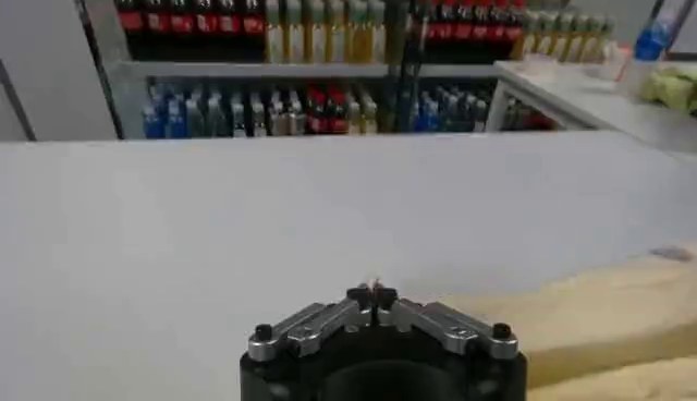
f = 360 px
Prompt: Find the difference in distance from the camera, the shirt seen at <588, 315> versus the point at <86, 367>. No need to be exact. Say it as you would aloud.
Response: Sixty-two millimetres.

Prompt: I'd like the distance from the camera to the point at <342, 124>. No need to be exact. Say it as you would aloud.
Response: One thousand four hundred five millimetres.

Prompt: Report the depth value at the point at <296, 271>. No need to be exact. Say it as you would aloud.
Response: Three hundred fifty-three millimetres.

Prompt: How far is the point at <541, 233> from where the picture was taken? No need to be exact. Say it as you would aloud.
Response: Four hundred thirty-seven millimetres.

